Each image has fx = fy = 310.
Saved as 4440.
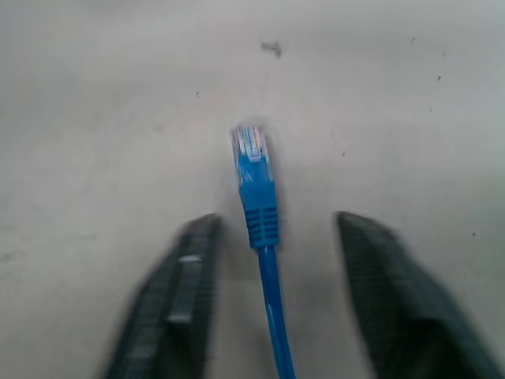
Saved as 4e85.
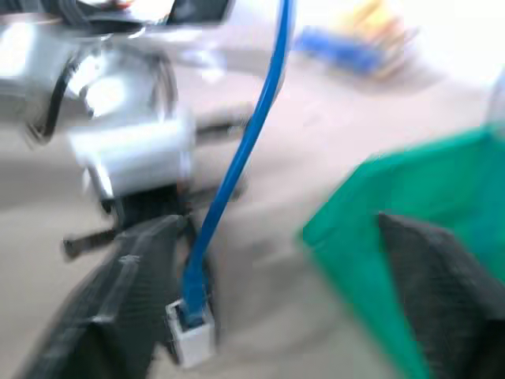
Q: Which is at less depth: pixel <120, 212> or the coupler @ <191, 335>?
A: The coupler @ <191, 335>.
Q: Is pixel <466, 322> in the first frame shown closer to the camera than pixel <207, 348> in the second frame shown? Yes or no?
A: Yes.
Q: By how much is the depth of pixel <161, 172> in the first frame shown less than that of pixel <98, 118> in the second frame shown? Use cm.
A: 8.4 cm.
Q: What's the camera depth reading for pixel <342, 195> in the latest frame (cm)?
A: Approx. 17.5 cm.
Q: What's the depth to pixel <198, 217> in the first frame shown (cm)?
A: Approx. 10.1 cm.
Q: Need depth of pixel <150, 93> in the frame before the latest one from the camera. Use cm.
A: Approx. 11.0 cm.
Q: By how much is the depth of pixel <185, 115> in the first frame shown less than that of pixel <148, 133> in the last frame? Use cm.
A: 3.4 cm.
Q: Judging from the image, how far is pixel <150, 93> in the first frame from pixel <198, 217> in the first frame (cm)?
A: Approx. 4.8 cm.
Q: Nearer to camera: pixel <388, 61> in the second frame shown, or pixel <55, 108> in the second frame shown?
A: Pixel <55, 108> in the second frame shown.
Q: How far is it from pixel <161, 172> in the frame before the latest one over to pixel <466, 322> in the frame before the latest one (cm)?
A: Approx. 9.0 cm.
